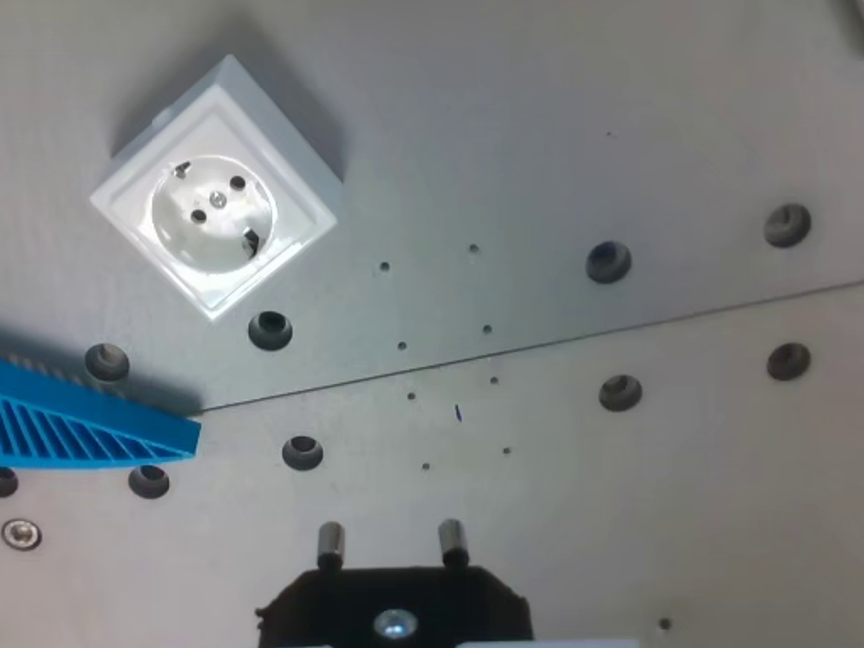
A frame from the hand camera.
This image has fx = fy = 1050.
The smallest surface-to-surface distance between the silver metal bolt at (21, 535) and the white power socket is 16 cm.
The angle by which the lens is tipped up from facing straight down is 26°.
